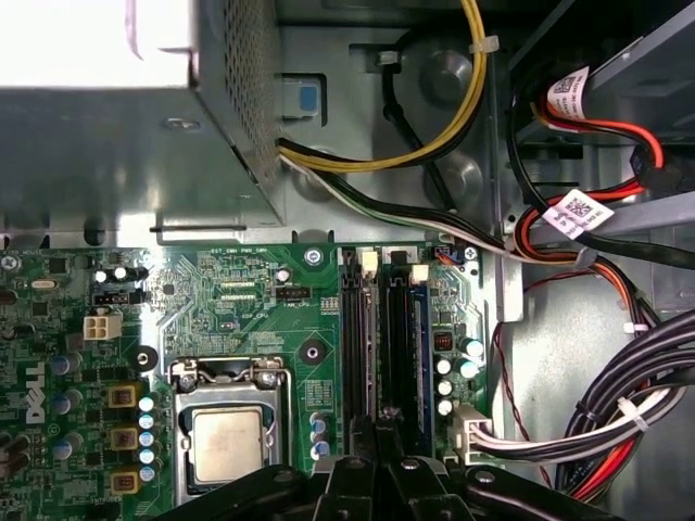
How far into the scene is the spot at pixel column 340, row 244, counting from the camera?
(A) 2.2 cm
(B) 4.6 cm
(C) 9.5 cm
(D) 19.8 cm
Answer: (D) 19.8 cm
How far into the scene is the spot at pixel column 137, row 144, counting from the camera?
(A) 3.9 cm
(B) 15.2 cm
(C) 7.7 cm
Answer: (C) 7.7 cm
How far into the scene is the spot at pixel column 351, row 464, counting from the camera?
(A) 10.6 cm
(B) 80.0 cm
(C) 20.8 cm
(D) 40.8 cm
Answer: (A) 10.6 cm
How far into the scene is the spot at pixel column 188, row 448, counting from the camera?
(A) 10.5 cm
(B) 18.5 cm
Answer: (B) 18.5 cm
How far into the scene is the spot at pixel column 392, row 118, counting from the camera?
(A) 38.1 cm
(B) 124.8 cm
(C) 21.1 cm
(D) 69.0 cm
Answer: (C) 21.1 cm
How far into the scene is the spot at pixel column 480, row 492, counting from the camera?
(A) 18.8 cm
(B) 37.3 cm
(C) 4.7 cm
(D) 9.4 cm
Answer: (D) 9.4 cm
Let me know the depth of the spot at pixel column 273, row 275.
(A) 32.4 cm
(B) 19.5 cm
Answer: (B) 19.5 cm
